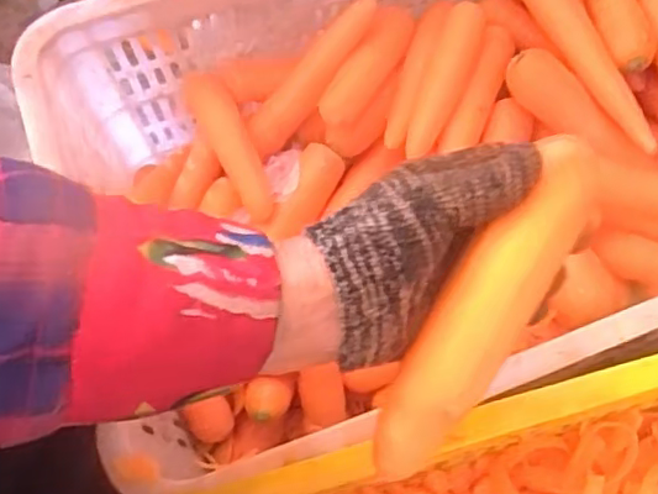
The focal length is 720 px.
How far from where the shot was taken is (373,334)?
0.300 m

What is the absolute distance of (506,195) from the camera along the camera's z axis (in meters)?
0.296

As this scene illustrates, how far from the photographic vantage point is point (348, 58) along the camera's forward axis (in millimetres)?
577

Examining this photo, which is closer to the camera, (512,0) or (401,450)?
(401,450)

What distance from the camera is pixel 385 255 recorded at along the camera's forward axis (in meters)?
0.286

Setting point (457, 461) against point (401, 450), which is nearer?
point (401, 450)

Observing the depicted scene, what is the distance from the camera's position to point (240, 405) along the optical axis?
1.862ft

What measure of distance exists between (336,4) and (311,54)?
6.0 cm

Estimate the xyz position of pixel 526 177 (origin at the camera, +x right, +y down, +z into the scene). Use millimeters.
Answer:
(83, -29, 296)

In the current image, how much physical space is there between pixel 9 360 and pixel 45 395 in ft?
0.066

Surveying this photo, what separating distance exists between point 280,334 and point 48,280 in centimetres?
8.9

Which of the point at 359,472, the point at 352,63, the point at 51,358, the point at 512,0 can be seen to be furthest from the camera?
the point at 512,0

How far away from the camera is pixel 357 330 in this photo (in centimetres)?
29.6

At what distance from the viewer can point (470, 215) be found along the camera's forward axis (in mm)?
297

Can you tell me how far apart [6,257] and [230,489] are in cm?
20.3

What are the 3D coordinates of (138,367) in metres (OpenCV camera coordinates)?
(-0.069, 0.044, 0.273)

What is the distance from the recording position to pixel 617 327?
0.423 metres

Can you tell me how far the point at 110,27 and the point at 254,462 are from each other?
333 millimetres

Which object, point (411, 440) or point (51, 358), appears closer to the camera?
point (51, 358)

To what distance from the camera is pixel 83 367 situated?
0.870 ft

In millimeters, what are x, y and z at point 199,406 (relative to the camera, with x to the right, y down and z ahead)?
(-96, 120, 553)

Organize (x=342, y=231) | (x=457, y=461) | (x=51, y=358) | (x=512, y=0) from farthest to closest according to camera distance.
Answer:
1. (x=512, y=0)
2. (x=457, y=461)
3. (x=342, y=231)
4. (x=51, y=358)

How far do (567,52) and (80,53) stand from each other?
1.272 feet
